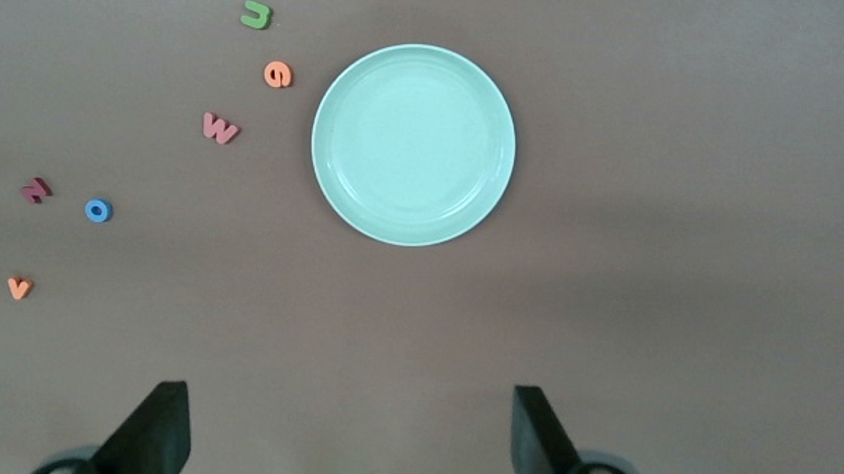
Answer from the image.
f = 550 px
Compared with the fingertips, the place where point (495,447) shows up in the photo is lower.
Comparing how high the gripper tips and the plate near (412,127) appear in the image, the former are lower.
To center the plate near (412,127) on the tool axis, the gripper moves 3.4 cm right and 8.4 cm up.
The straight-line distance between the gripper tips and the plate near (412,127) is 41.1 cm.
